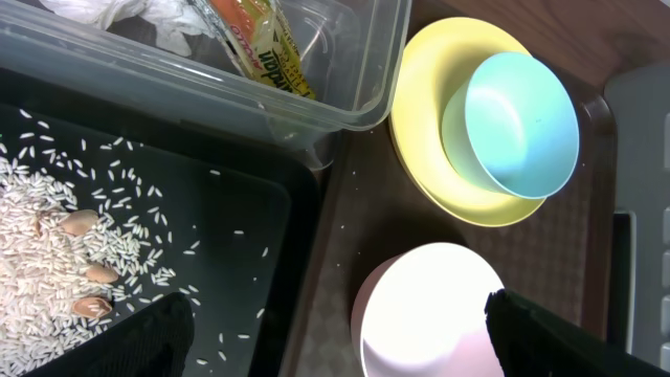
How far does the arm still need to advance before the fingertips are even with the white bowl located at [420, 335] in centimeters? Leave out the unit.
11.6
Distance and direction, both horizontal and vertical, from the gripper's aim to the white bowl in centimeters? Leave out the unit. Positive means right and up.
(6.5, -14.6)
